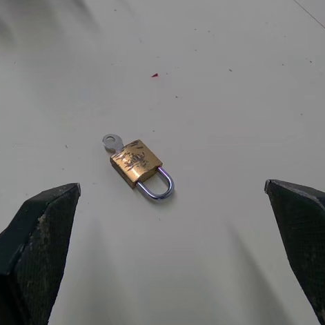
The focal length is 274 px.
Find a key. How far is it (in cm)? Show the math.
Position in the image: (112, 142)
Edges: (103, 143), (123, 143)
Span in pixels = 123 - 103 = 20 px
True span ~ 1.3 cm
Depth = focal length * true span / span in pixels = 274 * 1.3 / 20 = 17.8 cm
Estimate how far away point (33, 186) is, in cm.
15.7
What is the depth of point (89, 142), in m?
0.178
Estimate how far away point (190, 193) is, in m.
0.168
